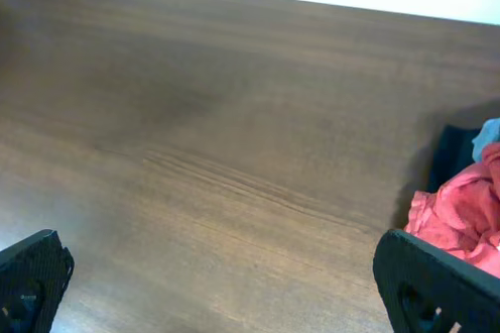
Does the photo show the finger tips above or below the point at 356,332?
The finger tips appear above the point at 356,332 in the photo.
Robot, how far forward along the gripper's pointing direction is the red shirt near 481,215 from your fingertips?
About 9.9 in, forward only.
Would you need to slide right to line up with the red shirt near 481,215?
Yes
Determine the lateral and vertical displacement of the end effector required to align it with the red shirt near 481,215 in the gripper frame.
Shift 11.9 in right and 5.4 in down.
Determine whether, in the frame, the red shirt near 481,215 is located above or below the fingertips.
In the frame, the red shirt near 481,215 is above the fingertips.
